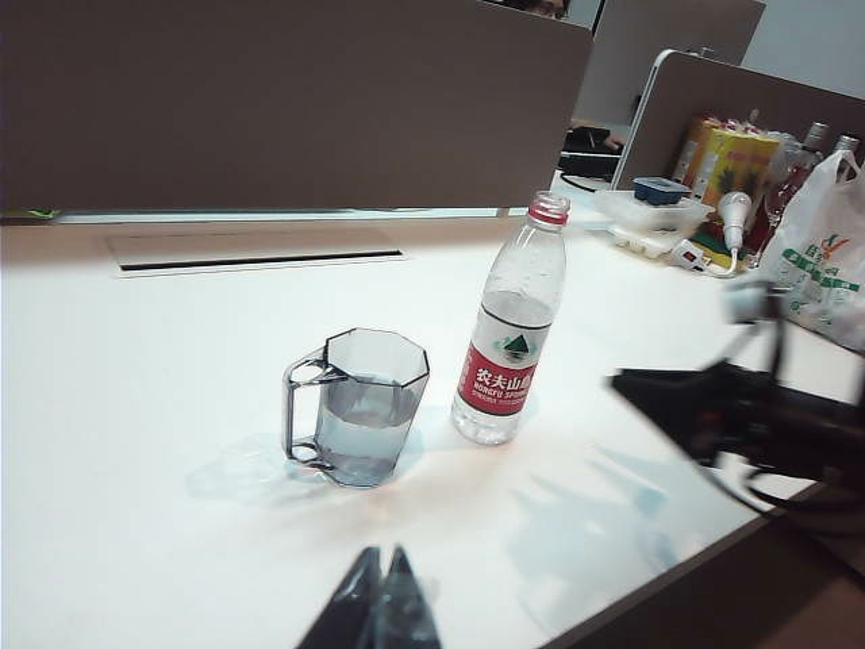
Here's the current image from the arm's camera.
> Please check if the mug at (x=368, y=406)'s width goes beyond 20 cm. (yes/no)
No
> Please check if the bottle at (x=521, y=298)'s width goes beyond 2.8 cm. (yes/no)
Yes
> How long is the bottle at (x=521, y=298) in reality? Measure in centimetres.
Lengthwise, the bottle at (x=521, y=298) comes in at around 22.9 cm.
> Camera-to-white plastic bag at (x=815, y=253) range? Measure in centimetres.
Seen from the camera, the white plastic bag at (x=815, y=253) lies at a depth of 96.5 cm.
> Range to the bottle at (x=521, y=298)? Measure in centimetres.
The camera sees the bottle at (x=521, y=298) at a depth of 50.1 cm.
